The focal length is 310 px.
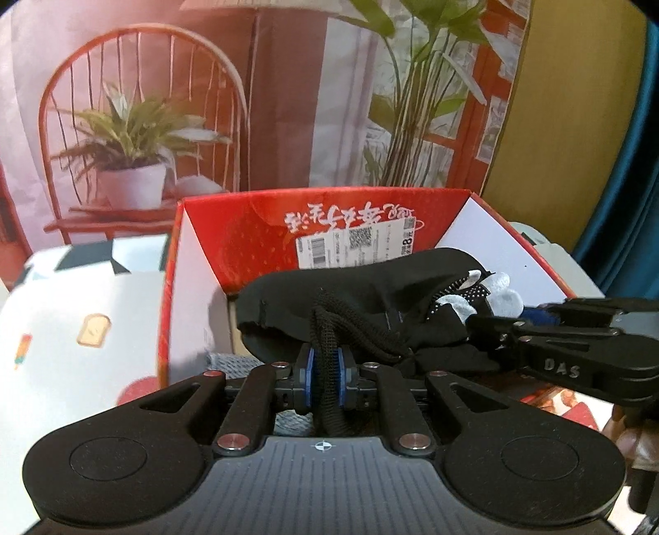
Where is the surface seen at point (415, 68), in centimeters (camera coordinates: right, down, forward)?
(15.0, -33.5, 40.9)

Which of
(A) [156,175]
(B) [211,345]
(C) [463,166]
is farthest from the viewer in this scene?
(C) [463,166]

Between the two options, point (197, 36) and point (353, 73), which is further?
point (353, 73)

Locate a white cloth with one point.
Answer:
(61, 329)

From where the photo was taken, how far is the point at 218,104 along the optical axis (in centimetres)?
40.0

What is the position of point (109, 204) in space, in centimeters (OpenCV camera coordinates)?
(-39.4, -12.4, 45.5)

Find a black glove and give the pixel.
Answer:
[329,296]

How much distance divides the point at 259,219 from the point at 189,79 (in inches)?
11.73

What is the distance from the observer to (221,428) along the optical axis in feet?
0.203

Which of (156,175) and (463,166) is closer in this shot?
(156,175)

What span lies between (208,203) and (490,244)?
0.870ft

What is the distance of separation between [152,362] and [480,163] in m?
0.651

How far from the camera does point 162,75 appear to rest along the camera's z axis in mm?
340

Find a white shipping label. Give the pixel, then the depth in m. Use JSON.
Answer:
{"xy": [356, 243], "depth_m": 0.302}

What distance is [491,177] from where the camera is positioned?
1.895ft

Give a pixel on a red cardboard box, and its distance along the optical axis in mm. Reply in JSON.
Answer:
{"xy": [247, 231], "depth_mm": 262}

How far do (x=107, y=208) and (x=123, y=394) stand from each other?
0.399 meters

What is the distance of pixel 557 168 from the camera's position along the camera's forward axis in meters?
0.485

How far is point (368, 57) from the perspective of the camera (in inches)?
15.38

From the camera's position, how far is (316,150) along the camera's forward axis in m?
0.491

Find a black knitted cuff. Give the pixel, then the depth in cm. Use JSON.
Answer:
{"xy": [327, 350], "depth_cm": 12.6}

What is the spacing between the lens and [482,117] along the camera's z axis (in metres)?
0.483
